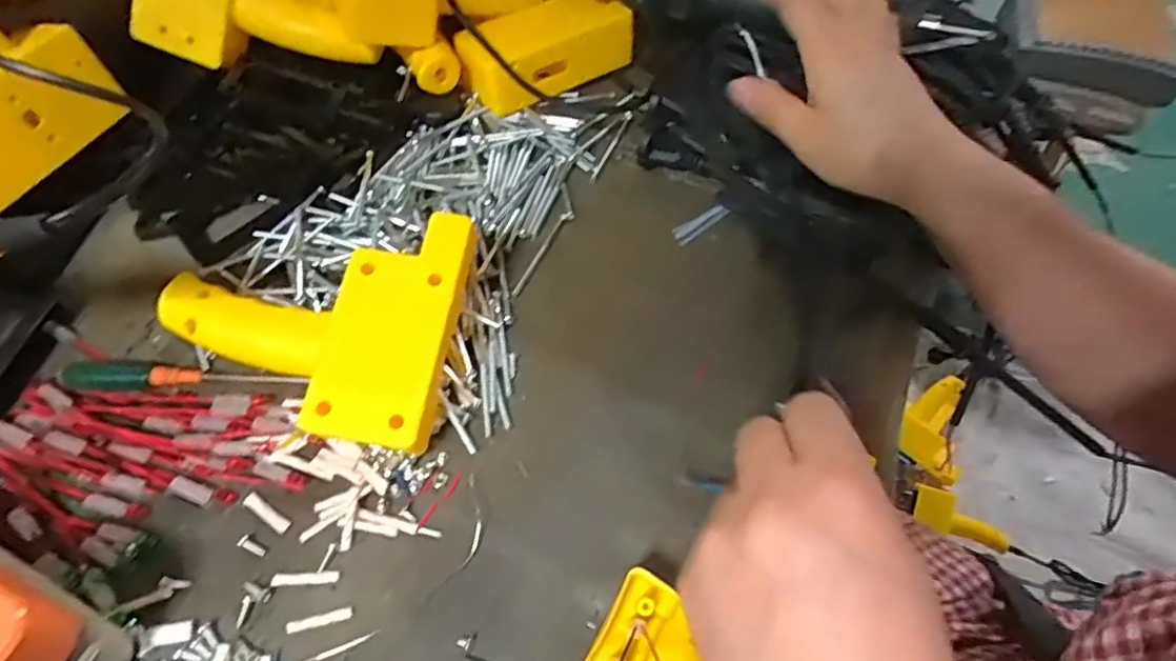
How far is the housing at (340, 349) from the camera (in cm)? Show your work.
Endpoints: (156, 311), (462, 311)
True size ≈ 16.6 cm
Size in pixels = 462 - 156 = 306 px
Focal length ≈ 620 px
Depth = focal length · true size / size in pixels = 620 · 16.6 / 306 = 33.6 cm
